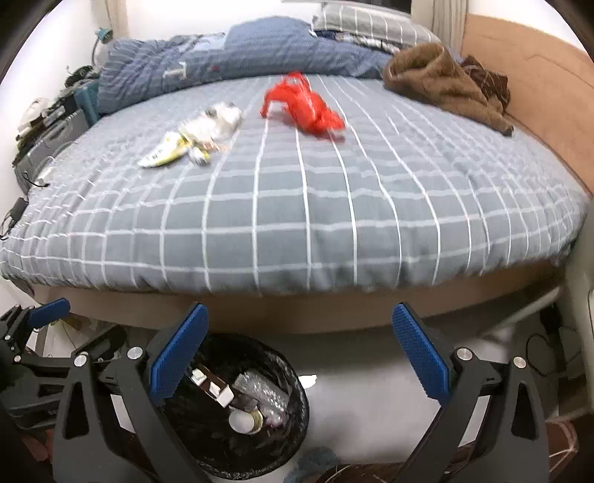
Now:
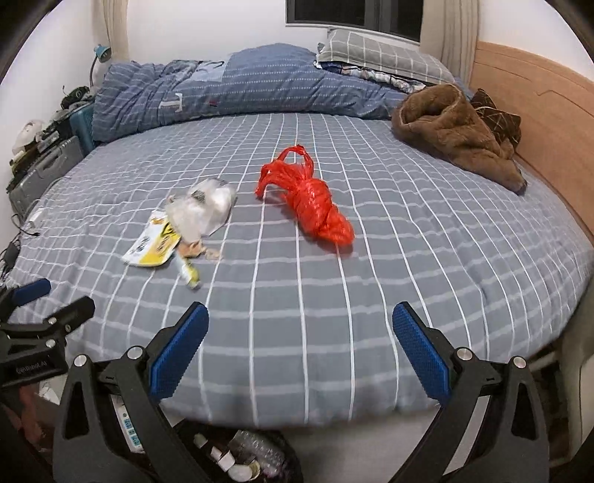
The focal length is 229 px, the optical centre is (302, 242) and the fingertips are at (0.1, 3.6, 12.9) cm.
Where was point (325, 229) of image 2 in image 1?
[321, 121]
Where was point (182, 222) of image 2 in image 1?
[196, 131]
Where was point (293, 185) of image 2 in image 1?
[292, 97]
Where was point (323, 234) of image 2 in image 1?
[319, 125]
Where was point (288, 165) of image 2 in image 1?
[287, 86]
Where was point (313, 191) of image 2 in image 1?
[310, 98]
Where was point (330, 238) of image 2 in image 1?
[325, 128]
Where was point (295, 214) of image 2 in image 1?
[294, 120]
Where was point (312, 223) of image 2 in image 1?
[309, 120]
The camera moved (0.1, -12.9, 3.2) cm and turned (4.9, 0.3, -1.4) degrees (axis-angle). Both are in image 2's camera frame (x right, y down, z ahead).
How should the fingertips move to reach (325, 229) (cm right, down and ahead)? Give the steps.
Same point in image 1: (321, 121)
Lens distortion: too large to triangulate
Estimated depth ≈ 27.5 cm
Right of the camera = (x − centre x) × depth ÷ focal length = (325 − 302) × 27.5 ÷ 229 = 2.8 cm
Down from the camera = (y − centre y) × depth ÷ focal length = (229 − 242) × 27.5 ÷ 229 = -1.6 cm
Offset = (right, down, depth) − fingertips = (2.8, -1.6, 27.5) − (0.1, 3.6, 12.9) = (2.7, -5.2, 14.6) cm
Between the fingers? no
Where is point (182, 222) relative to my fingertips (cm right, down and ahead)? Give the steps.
Same point in image 1: (196, 131)
Lens distortion: too large to triangulate
Estimated depth ≈ 29.3 cm
Right of the camera ≈ -17.1 cm
Down from the camera ≈ -2.8 cm
Offset = (right, down, depth) − fingertips = (-17.1, -2.8, 29.3) − (0.1, 3.6, 12.9) = (-17.2, -6.4, 16.4) cm
Between the fingers? no
